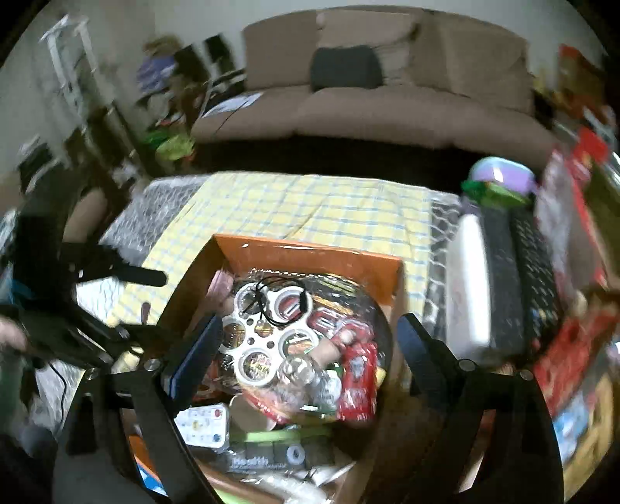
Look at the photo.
### Tell me how far into the scene the dark cushion seen at (345, 68) sits, measured from the camera. Tell me briefly.
Maybe 91.8 cm.

### What's the depth to the yellow checked cloth seen at (310, 206)? Tell me briefly.
Depth: 43.8 cm.

### Quick one: depth of the spot at (135, 167)? Tell me briefly.
Close to 122.0 cm.

### How far away from the viewer does the spot at (463, 91) sit? Tell me briefly.
That's 81.4 cm.

### distance from camera to the spot at (360, 356)? Tell me briefly.
About 20.6 cm.

